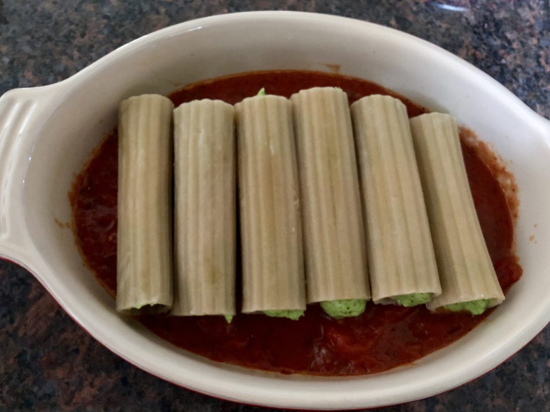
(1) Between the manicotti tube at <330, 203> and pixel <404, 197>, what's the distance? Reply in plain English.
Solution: The distance is about 3.3 cm.
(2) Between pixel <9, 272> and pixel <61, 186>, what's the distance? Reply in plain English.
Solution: The distance is about 4.8 cm.
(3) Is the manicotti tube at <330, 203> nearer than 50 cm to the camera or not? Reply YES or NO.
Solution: YES
